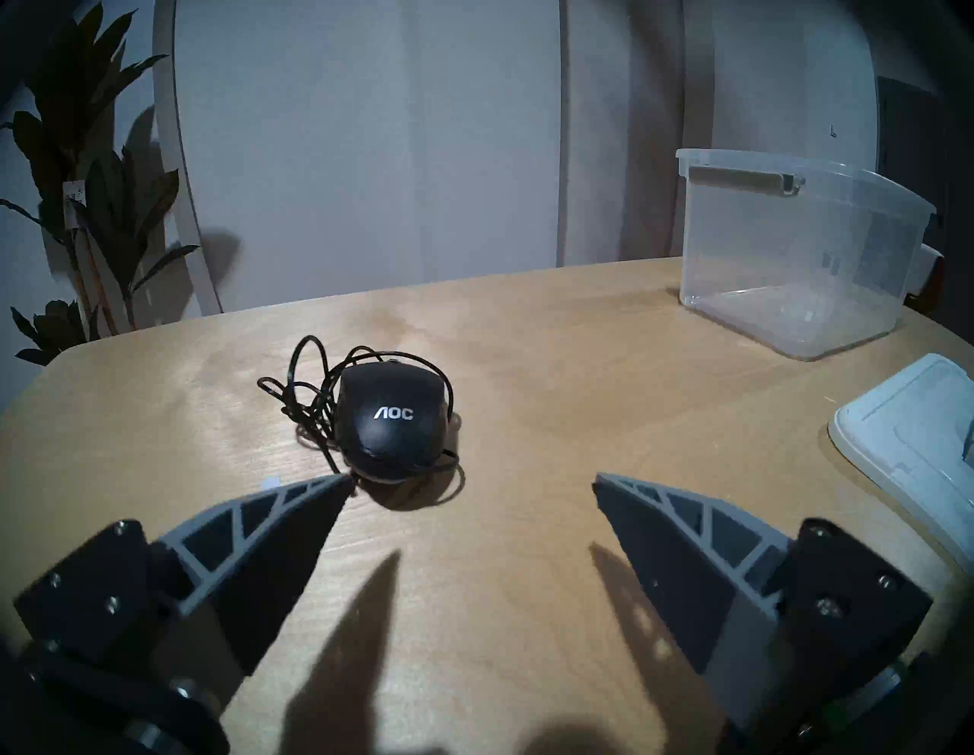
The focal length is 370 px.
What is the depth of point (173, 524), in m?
0.159
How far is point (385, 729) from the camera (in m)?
0.092
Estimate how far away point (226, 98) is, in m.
0.994
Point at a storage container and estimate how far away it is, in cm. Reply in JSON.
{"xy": [799, 250], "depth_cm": 25.2}
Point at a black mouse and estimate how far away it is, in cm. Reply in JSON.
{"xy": [390, 410], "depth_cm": 16.2}
